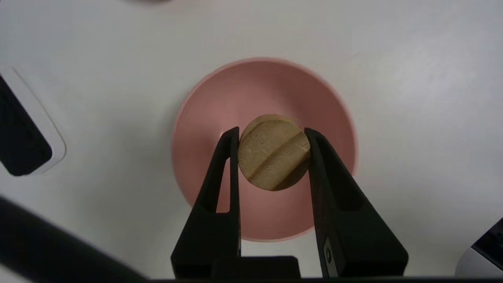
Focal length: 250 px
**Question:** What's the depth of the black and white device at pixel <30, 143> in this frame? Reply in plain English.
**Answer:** Estimated at 28.4 centimeters.

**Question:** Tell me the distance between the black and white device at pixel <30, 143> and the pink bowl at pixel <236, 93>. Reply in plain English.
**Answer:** Around 24.4 centimeters, point to point.

